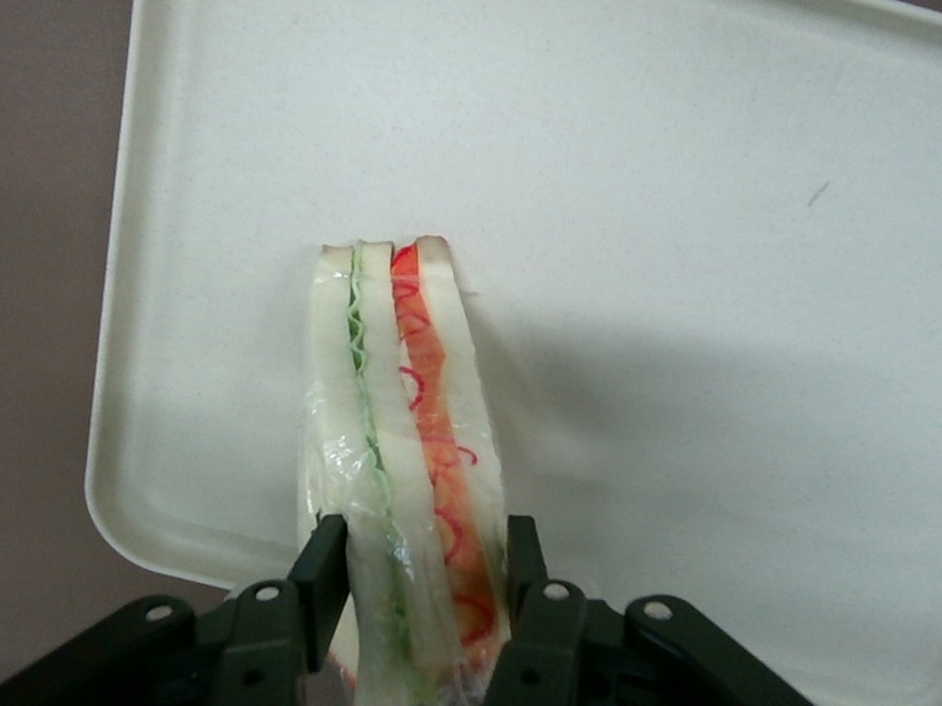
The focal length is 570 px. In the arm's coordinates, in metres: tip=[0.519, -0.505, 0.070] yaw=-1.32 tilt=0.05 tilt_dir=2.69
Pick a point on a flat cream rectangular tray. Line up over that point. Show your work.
Flat cream rectangular tray: pixel (707, 221)
Spot straight below the gripper: (432, 543)
Error right in the picture ≈ 0.095 m
Error up in the picture ≈ 0.091 m
Picture right, in the arm's axes = (cos(yaw), sin(yaw)) = (cos(-1.32), sin(-1.32)) = (0.248, -0.969)
Picture up, in the arm's axes = (-sin(yaw), cos(yaw)) = (0.969, 0.248)
Move = error right × picture right + error up × picture up = 0.095 × (0.248, -0.969) + 0.091 × (0.969, 0.248) = (0.112, -0.069) m
New position = tip + move = (0.519, -0.505) + (0.112, -0.069) = (0.631, -0.574) m
Length of the move = √(0.112² + (-0.069)²) = 0.132 m
Lined up already (within 0.02 m)? 0.132 ≥ 0.02, so no
